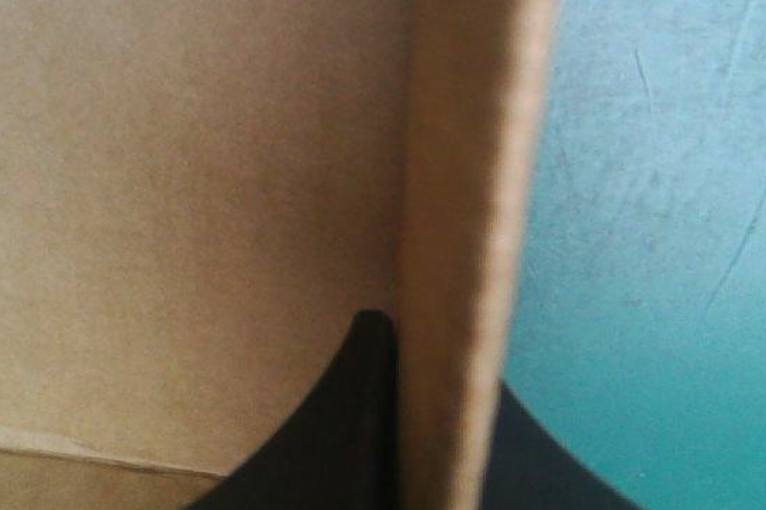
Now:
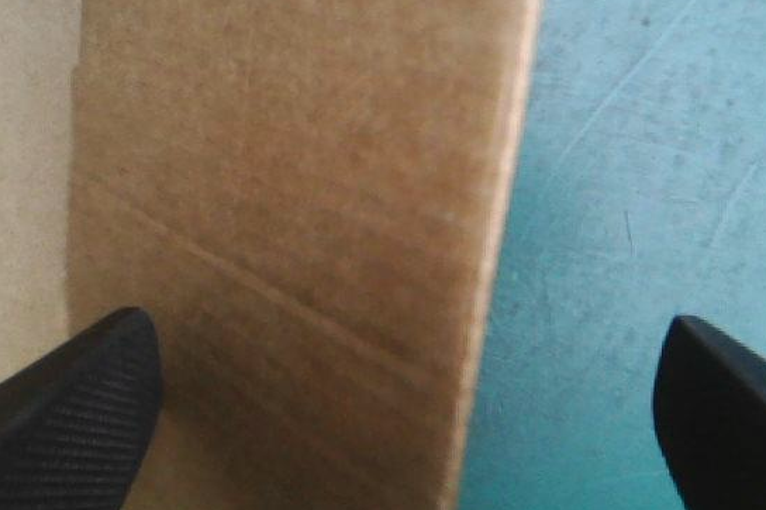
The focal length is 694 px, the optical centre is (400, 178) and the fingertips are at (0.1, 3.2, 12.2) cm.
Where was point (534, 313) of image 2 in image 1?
[553, 172]
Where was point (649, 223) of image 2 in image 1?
[662, 58]
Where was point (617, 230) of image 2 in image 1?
[628, 71]
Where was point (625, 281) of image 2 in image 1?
[644, 122]
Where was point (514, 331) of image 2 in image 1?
[536, 194]
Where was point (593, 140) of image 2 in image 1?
out of view
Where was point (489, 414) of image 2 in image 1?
[523, 280]
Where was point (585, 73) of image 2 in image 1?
out of view
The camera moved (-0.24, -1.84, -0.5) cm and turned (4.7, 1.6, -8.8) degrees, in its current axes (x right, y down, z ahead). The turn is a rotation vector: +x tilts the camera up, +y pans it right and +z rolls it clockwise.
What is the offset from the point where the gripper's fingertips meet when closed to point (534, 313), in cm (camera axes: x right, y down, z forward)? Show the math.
In image 1: (553, 172)
Lens distortion: small
With the camera's turn undone = (553, 172) rotated by (-4.7, -1.6, 8.8) degrees = (528, 251)
Disparity in y = 251 − 313 = -62 px
Pixels from centre = 251 − 178 = 73 px
Depth = (focal length × move down − pixels from centre × move ahead) / disparity = (694 × (-1.84) − 73 × (-0.5)) / (-62) = (-1276.96 − (-36.5)) / (-62) = -1240.46 / (-62) = 20.0 cm
Right of the camera = (x − centre x) × depth / focal length = (534 − 400) × 20.0 / 694 = 3.9 cm
Down from the camera = (y − centre y) × depth / focal length = (313 − 178) × 20.0 / 694 = 3.9 cm
From the fingertips = (right, down, depth) − fingertips = (3.9, 3.9, 20.0) − (0.1, 3.2, 12.2) = (3.8, 0.7, 7.8) cm
Between the fingers? no
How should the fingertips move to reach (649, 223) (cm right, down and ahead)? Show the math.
In image 1: (662, 58)
Lens distortion: small
With the camera's turn undone = (662, 58) rotated by (-4.7, -1.6, 8.8) degrees = (649, 156)
Disparity in y = 156 − 223 = -67 px
Pixels from centre = 156 − 178 = -22 px
Depth = (focal length × move down − pixels from centre × move ahead) / disparity = (694 × (-1.84) − (-22) × (-0.5)) / (-67) = (-1276.96 − 11) / (-67) = -1287.96 / (-67) = 19.2 cm
Right of the camera = (x − centre x) × depth / focal length = (649 − 400) × 19.2 / 694 = 6.9 cm
Down from the camera = (y − centre y) × depth / focal length = (223 − 178) × 19.2 / 694 = 1.2 cm
From the fingertips = (right, down, depth) − fingertips = (6.9, 1.2, 19.2) − (0.1, 3.2, 12.2) = (6.8, -2.0, 7.0) cm
Between the fingers? no
